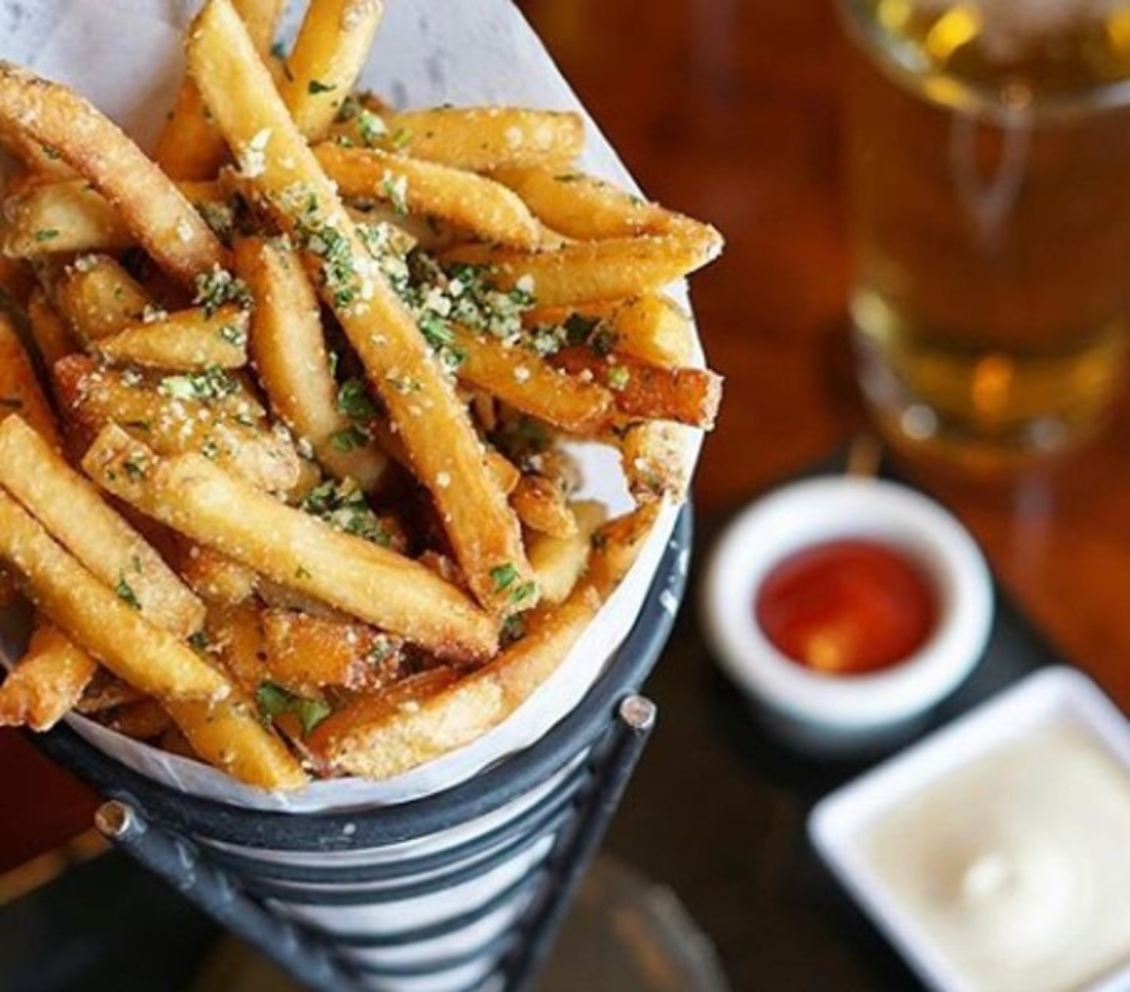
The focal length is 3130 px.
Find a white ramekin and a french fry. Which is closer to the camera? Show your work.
White ramekin: at (838, 692), depth ≈ 70.1 cm
French fry: at (294, 547), depth ≈ 50.0 cm
Comparison: 50.0 < 70.1
Closer: french fry
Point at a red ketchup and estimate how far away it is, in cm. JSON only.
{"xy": [846, 606], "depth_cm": 73.0}
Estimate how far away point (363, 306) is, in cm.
50.9
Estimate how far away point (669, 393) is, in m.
0.504
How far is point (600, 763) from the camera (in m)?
0.576
